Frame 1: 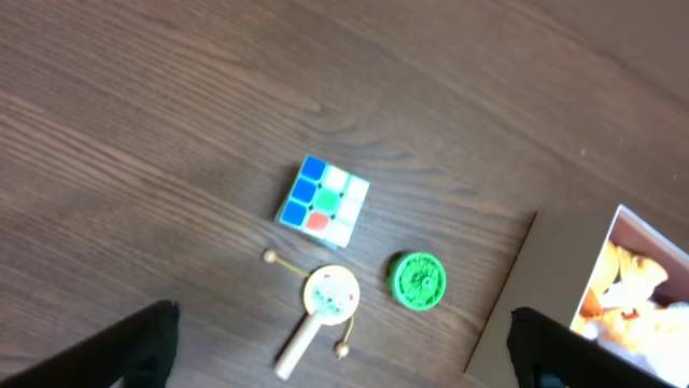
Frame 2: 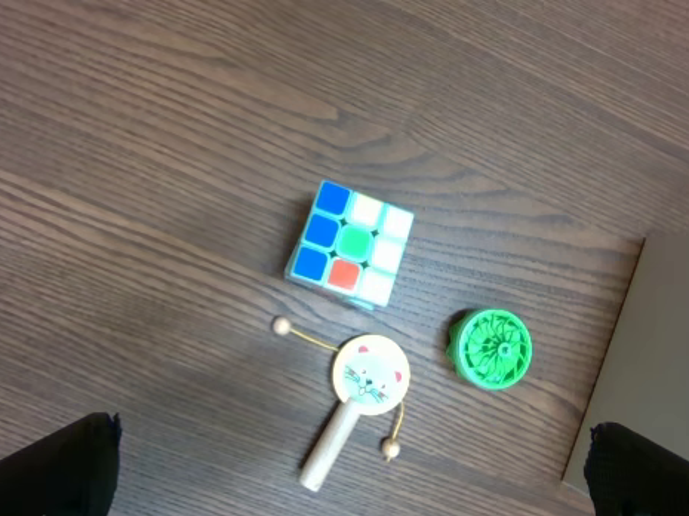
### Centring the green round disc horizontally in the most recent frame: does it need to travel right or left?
left

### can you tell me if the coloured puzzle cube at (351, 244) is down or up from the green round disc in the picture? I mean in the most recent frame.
up

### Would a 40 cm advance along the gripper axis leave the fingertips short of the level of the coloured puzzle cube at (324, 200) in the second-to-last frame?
no

